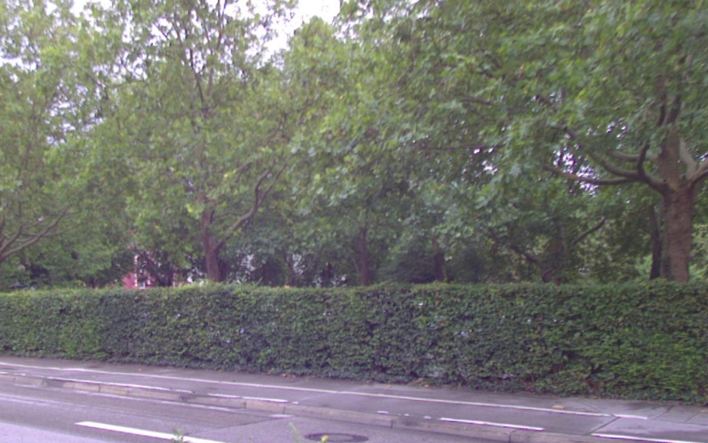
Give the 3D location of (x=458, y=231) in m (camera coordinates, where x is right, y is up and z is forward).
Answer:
(4.76, -0.52, 36.99)

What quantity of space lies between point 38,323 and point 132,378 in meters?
6.52

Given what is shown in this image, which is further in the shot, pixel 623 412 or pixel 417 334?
pixel 417 334

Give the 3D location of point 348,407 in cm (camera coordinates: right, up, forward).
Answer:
(-9, -280, 1162)

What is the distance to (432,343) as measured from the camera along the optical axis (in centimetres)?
1410

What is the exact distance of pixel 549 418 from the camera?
10.6m

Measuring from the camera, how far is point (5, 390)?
14.0 m

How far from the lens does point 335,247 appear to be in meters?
46.7

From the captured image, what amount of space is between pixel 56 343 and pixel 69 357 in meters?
0.74

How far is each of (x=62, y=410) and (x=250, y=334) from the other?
5.77 m

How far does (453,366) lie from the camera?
45.3ft

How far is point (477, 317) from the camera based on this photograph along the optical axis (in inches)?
546

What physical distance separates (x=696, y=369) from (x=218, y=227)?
1474 cm

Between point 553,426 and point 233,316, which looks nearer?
point 553,426

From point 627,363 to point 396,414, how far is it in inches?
154

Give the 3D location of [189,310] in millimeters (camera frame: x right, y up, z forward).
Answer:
(-3843, -2008, 17172)

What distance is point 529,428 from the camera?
9901mm

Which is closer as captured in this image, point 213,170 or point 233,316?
point 233,316

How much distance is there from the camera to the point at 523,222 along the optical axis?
41.5m

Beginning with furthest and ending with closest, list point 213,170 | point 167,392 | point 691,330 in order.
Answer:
point 213,170
point 167,392
point 691,330

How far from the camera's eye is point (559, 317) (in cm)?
1284

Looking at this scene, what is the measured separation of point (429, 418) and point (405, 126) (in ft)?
15.3

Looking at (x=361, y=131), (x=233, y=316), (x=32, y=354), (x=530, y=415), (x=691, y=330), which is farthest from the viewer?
(x=32, y=354)
